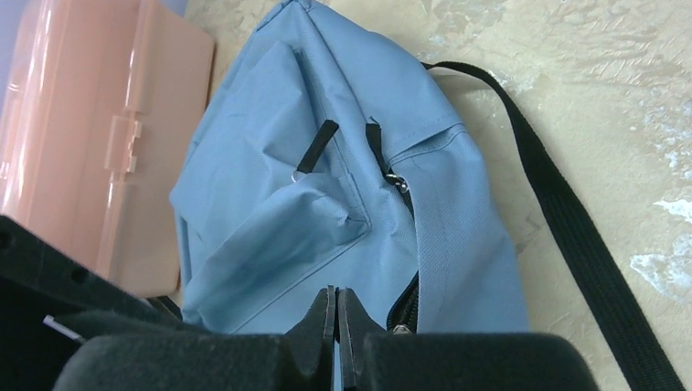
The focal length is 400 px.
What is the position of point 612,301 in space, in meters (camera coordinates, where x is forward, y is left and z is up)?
(0.242, -0.163, -0.065)

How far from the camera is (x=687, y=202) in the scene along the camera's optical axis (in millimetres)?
227

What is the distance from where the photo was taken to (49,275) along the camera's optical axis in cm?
16.4

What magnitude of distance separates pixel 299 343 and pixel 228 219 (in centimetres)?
26.0

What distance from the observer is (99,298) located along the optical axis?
0.566 feet

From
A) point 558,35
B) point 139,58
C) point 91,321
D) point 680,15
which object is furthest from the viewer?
point 139,58

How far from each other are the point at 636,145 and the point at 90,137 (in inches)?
21.59

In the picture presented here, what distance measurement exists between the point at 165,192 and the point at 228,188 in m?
0.251

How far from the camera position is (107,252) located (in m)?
0.489

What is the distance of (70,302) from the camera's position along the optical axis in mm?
164

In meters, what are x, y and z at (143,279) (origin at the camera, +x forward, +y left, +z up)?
(0.526, 0.272, -0.112)

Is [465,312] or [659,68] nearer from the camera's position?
[465,312]

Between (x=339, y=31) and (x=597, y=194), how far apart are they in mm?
216

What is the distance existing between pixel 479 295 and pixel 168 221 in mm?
452

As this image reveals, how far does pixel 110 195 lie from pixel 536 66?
1.604 feet

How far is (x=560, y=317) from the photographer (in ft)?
0.853

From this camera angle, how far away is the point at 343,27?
30.6 cm

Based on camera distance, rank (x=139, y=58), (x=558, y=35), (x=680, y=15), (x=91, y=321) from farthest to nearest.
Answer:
(x=139, y=58) → (x=558, y=35) → (x=680, y=15) → (x=91, y=321)

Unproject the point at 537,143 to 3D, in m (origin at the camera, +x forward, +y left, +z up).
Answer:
(0.283, -0.136, 0.037)

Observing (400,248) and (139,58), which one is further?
(139,58)

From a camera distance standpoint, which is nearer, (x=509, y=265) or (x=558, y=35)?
(x=509, y=265)

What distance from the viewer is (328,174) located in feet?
0.896

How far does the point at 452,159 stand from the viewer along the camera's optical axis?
0.788 ft
